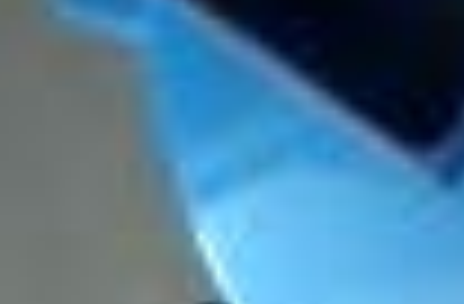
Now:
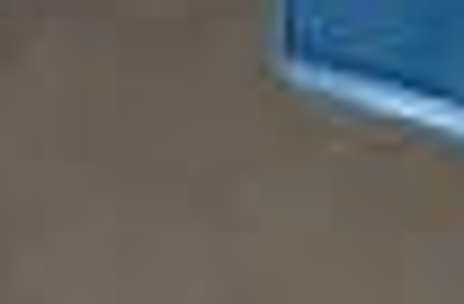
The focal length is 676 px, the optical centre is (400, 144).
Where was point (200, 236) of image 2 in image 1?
[11, 205]
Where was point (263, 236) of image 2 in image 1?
[66, 199]
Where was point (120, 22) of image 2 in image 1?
out of view
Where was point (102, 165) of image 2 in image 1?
out of view
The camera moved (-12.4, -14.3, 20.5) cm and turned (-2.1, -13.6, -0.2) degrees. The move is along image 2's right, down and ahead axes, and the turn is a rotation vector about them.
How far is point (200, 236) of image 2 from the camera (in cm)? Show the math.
In image 1: (11, 205)
Lens distortion: too large to triangulate
Estimated depth ≈ 176.2 cm
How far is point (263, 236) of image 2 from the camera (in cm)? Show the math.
In image 1: (66, 199)
Lens distortion: too large to triangulate
Estimated depth ≈ 159.6 cm
